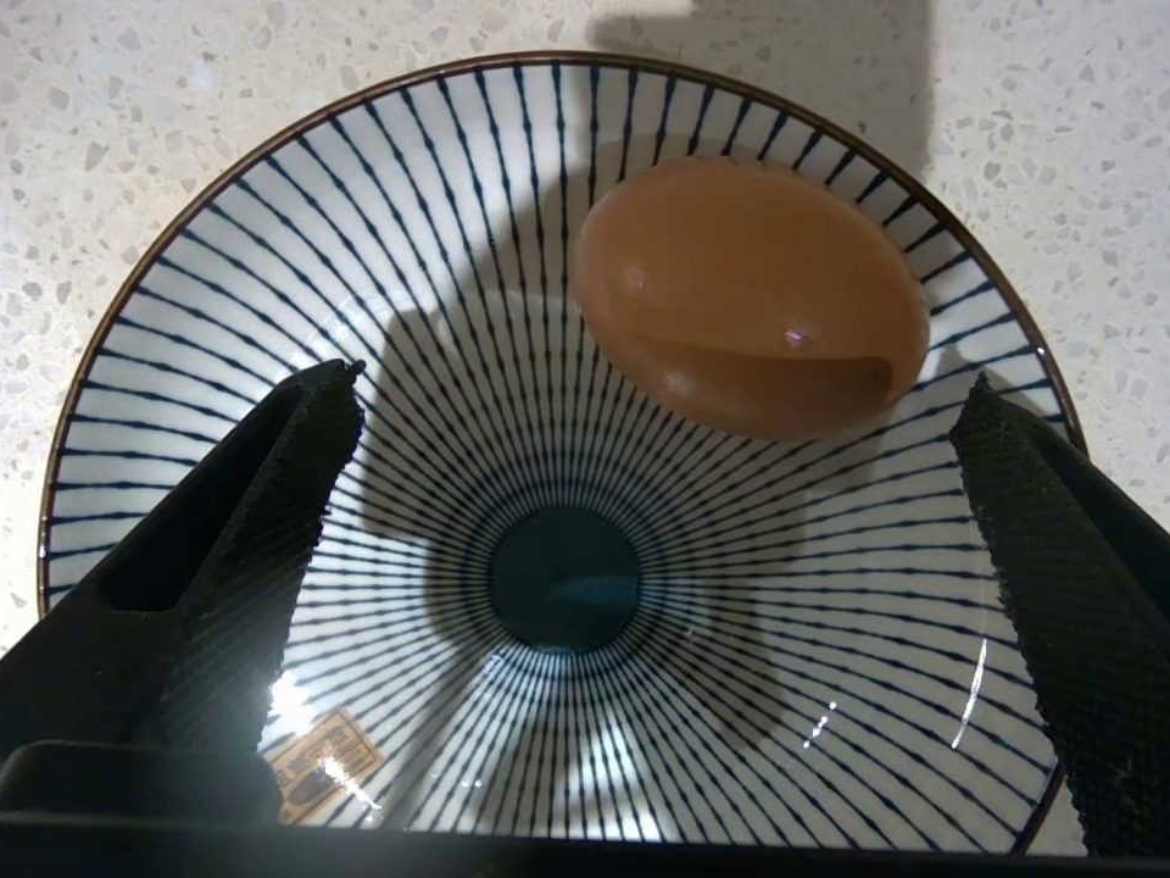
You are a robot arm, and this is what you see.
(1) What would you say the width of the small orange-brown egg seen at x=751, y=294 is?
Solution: 6.0cm.
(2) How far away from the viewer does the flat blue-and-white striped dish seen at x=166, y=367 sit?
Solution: 13.9cm.
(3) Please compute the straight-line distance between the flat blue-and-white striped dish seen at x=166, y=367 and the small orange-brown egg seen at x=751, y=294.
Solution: 10.2cm.
